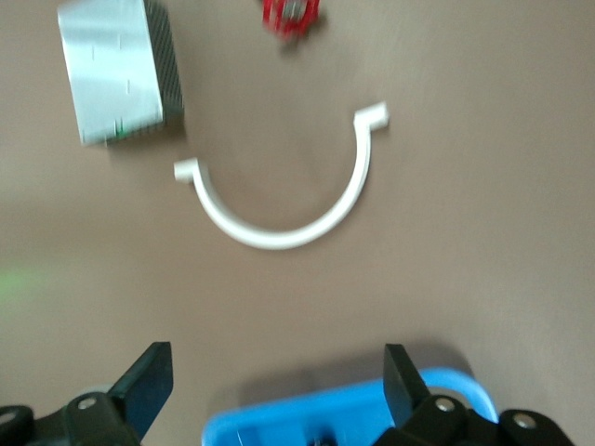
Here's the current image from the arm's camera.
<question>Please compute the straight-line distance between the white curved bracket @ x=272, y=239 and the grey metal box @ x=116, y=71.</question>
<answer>Approximately 0.213 metres</answer>
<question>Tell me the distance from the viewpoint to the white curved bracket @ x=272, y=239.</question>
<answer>Approximately 0.315 metres</answer>
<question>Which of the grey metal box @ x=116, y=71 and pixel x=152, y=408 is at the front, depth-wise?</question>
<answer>Pixel x=152, y=408</answer>
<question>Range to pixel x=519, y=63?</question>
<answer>Approximately 0.273 metres</answer>
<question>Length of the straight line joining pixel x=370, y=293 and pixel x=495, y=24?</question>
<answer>Approximately 0.236 metres</answer>
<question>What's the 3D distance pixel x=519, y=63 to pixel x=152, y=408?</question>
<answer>Approximately 0.326 metres</answer>
